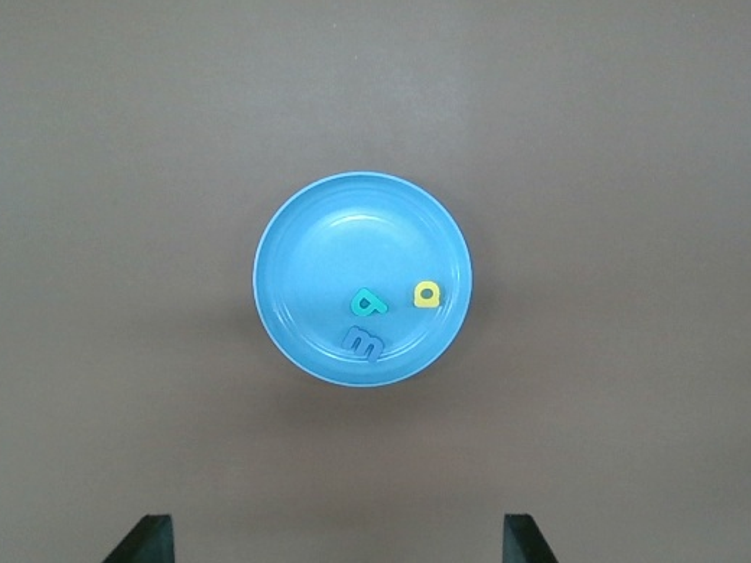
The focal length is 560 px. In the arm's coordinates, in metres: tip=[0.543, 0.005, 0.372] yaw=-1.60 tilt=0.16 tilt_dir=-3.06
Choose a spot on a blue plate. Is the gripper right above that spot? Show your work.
Blue plate: pixel (363, 280)
Spot straight below the gripper: (357, 282)
Offset right in the picture: about 0.005 m
Offset up in the picture: about 0.002 m
Picture right, in the arm's axes = (cos(yaw), sin(yaw)) = (cos(-1.60), sin(-1.60)) = (-0.029, -1.000)
Picture up, in the arm's axes = (-sin(yaw), cos(yaw)) = (1.000, -0.029)
Move = offset right * picture right + offset up * picture up = 0.005 * (-0.029, -1.000) + 0.002 * (1.000, -0.029) = (0.002, -0.005) m
Target = tip + move = (0.543, 0.005) + (0.002, -0.005) = (0.545, 0.000) m
Distance to move = sqrt(0.002^2 + (-0.005)^2) = 0.005 m
Lined up (within 0.02 m)? 0.005 < 0.02, so yes
